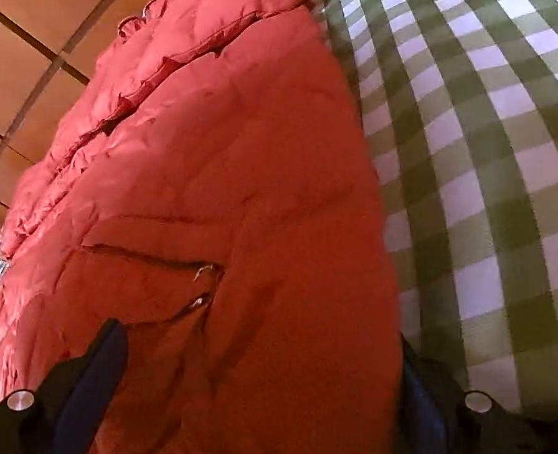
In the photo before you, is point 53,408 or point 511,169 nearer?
point 53,408

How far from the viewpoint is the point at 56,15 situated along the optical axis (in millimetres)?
505

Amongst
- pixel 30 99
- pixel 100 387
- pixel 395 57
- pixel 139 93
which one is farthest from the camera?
pixel 30 99

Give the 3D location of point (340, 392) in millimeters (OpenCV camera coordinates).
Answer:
(16, 40, 88)

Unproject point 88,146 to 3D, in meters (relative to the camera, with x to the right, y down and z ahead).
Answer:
(-0.181, -0.078, 0.331)

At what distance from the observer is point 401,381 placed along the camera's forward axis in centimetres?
8.9

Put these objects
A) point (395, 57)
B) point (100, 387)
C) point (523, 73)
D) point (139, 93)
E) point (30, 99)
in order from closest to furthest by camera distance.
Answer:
point (100, 387)
point (523, 73)
point (395, 57)
point (139, 93)
point (30, 99)

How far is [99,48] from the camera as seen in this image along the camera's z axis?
1.902ft

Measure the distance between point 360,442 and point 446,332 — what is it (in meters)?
0.04

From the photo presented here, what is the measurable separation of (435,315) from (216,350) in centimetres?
6.4

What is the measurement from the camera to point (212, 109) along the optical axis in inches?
7.74

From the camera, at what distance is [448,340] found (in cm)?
9.8

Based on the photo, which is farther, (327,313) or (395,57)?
(395,57)

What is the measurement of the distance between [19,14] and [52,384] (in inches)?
27.77

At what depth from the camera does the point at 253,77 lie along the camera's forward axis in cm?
19.1

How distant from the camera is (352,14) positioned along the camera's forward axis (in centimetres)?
21.5

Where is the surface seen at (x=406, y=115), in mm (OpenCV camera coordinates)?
(53, -45, 146)

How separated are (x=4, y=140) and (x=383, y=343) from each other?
1.00m

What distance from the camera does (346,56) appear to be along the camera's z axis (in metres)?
0.20

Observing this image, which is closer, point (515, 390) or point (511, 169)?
point (515, 390)

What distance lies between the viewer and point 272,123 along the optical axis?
0.16 m

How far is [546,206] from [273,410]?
0.10m

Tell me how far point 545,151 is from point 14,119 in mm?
949
